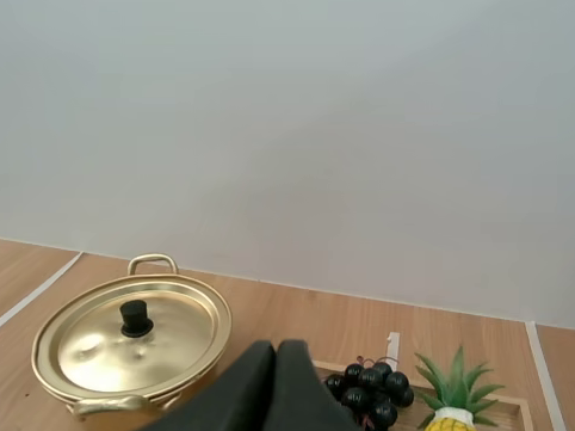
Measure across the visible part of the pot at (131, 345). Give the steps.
Real size ≈ 16.7 cm
Edge pixels: (60, 399), (209, 287)
Apparent size = √((209 - 60)² + (399 - 287)²) = 186 px
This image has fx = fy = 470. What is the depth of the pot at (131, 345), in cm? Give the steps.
Distance from the camera = focal length × real size / apparent size = 470 × 16.7 / 186 = 42.2 cm
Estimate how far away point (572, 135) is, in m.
0.456
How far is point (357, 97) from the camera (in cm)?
47.8
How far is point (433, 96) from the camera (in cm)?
46.3
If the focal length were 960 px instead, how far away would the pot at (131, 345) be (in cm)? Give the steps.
Distance from the camera = focal length × real size / apparent size = 960 × 16.7 / 186 = 86.2 cm
